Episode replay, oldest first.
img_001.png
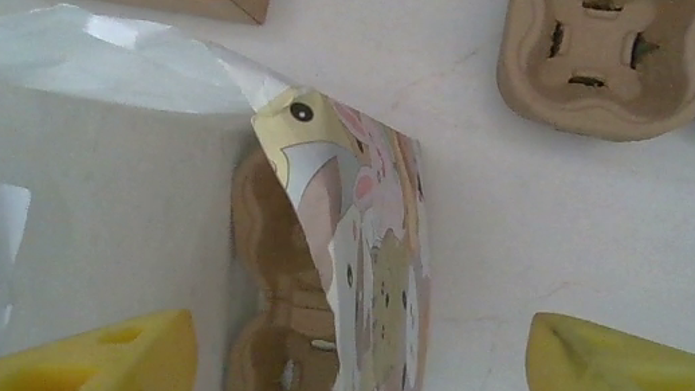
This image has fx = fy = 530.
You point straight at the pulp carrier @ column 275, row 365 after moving 5.8 cm left and 22.4 cm down.
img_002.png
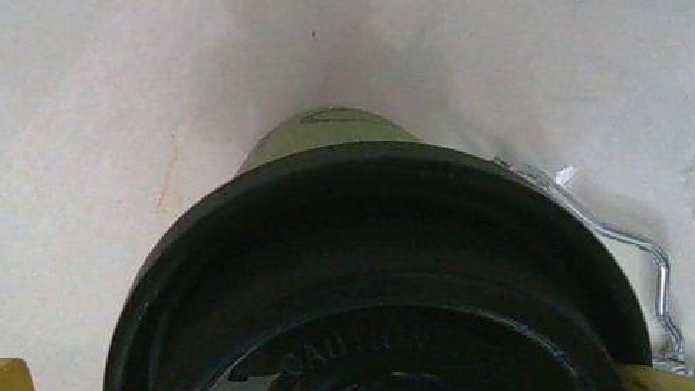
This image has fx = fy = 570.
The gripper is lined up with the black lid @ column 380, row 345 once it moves 0.9 cm right and 1.9 cm up.
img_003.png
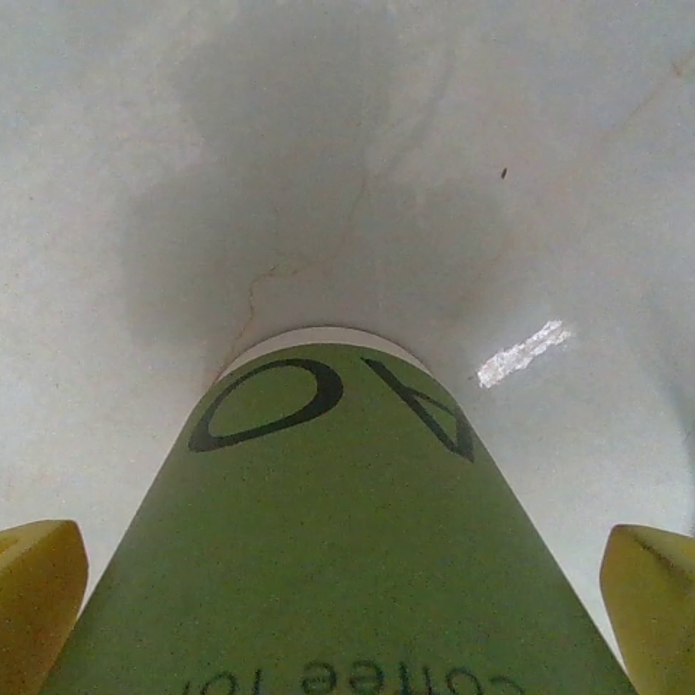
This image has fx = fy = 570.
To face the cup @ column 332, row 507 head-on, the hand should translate 0.2 cm left and 2.4 cm up.
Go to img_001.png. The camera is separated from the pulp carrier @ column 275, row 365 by 36.2 cm.
